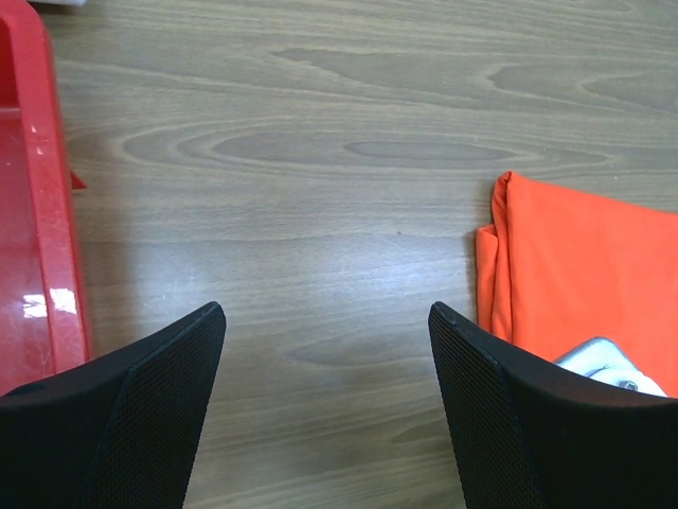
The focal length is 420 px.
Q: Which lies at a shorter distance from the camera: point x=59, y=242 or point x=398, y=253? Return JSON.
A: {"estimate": "point x=59, y=242"}
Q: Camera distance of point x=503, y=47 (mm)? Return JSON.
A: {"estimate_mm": 374}
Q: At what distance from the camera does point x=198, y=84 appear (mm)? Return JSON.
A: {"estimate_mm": 288}
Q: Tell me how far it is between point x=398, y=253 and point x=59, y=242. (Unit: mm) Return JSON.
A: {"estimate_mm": 213}
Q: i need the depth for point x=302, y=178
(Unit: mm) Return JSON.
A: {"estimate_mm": 300}
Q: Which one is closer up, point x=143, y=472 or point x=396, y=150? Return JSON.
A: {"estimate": "point x=143, y=472"}
